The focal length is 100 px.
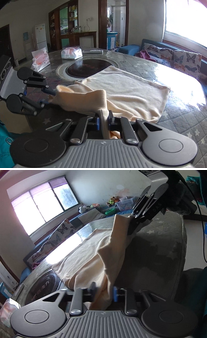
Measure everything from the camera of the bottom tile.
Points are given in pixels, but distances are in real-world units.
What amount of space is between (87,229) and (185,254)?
57.8 cm

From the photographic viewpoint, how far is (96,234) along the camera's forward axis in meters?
0.410

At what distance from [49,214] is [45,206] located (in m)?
0.275

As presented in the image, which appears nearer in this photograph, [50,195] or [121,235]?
[121,235]

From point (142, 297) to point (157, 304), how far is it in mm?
20

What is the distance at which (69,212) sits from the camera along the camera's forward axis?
8.415ft

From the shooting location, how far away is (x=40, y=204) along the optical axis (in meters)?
1.949

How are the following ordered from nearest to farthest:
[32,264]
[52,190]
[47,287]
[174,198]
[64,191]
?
1. [174,198]
2. [47,287]
3. [32,264]
4. [52,190]
5. [64,191]

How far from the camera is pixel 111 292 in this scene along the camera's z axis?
0.129 meters

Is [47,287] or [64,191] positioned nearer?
[47,287]

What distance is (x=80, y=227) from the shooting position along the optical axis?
2.073 meters

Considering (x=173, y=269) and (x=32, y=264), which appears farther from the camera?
(x=32, y=264)

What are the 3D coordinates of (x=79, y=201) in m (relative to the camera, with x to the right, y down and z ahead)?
(-0.831, -2.035, 2.766)

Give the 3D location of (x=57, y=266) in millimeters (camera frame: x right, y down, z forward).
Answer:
(-178, 22, 338)

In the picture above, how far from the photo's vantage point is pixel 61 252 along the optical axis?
47.9cm

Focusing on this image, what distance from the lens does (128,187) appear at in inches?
62.55

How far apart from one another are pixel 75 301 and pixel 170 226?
322 mm

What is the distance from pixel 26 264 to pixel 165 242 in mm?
1992

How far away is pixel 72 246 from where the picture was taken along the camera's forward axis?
457 millimetres

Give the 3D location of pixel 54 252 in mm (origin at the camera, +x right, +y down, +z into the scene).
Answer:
(-304, -48, 538)

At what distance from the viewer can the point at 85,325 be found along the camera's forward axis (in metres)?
0.046

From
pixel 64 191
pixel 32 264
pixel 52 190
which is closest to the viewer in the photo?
pixel 32 264

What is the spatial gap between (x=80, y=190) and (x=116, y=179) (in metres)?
1.338
